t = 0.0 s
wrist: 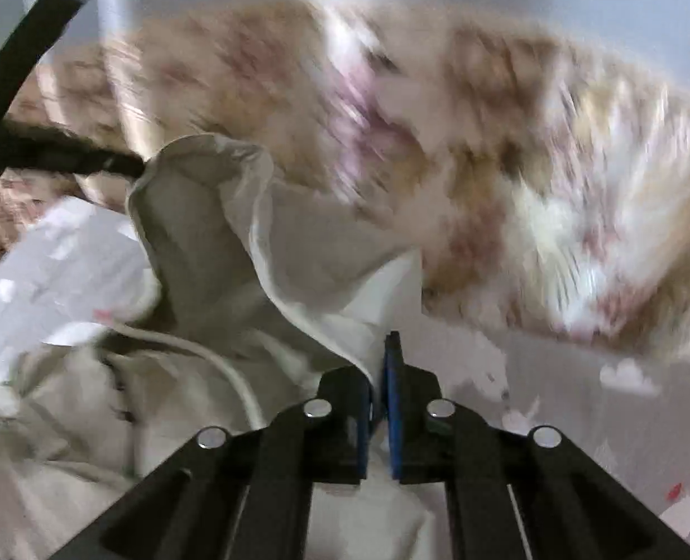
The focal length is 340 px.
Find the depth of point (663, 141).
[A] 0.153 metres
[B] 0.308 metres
A
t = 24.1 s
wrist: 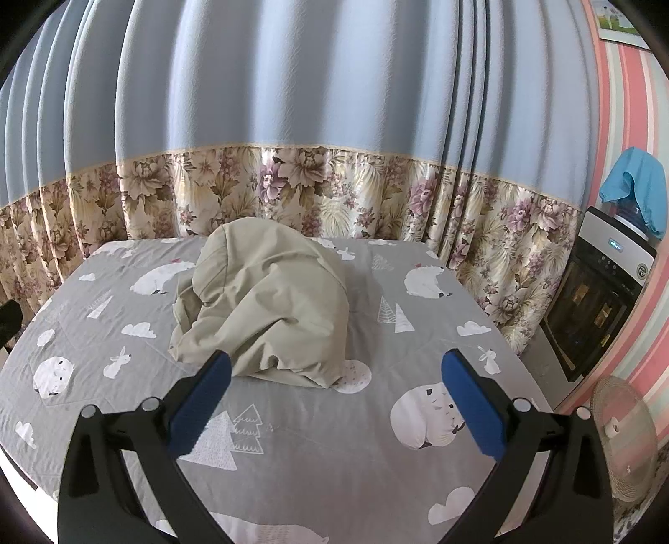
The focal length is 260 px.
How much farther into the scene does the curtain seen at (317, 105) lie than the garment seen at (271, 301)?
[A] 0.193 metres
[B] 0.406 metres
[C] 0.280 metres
C
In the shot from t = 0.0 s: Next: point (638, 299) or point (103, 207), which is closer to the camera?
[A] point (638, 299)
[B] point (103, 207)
A
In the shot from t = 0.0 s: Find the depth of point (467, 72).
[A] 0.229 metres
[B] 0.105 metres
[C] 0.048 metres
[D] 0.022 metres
A
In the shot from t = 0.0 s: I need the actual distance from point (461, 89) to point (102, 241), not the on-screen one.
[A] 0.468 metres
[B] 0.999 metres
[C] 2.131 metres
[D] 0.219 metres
A
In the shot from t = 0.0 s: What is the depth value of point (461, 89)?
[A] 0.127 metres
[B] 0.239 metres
B
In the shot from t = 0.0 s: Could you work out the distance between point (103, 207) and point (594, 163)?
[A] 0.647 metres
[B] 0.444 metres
A
